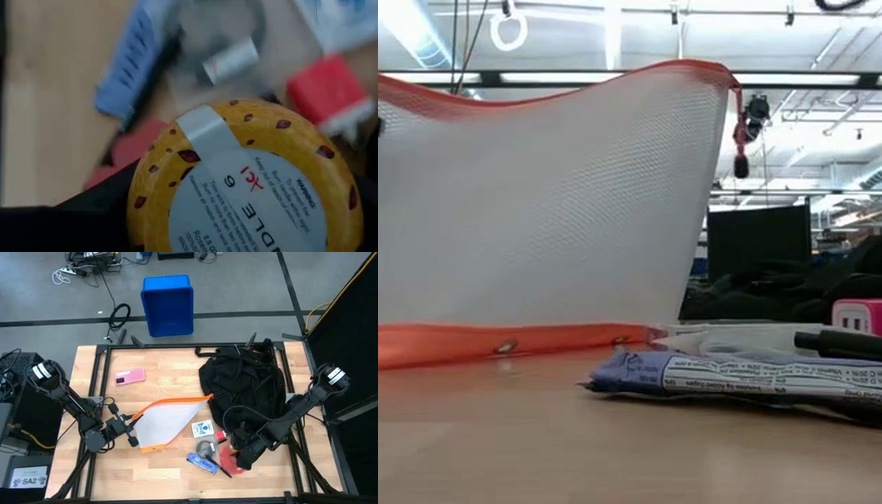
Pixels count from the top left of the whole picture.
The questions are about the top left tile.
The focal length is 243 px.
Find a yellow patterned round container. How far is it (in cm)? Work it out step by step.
Pixel: (242, 185)
Opposite edges: (134, 175), (352, 175)
Apparent span = 352 - 134 = 218 px
Physical span ~ 5.5 cm
Distance = focal length * physical span / apparent span = 243 * 5.5 / 218 = 6.1 cm
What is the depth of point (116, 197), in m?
0.064
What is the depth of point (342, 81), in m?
0.130
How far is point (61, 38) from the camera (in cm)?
21.7
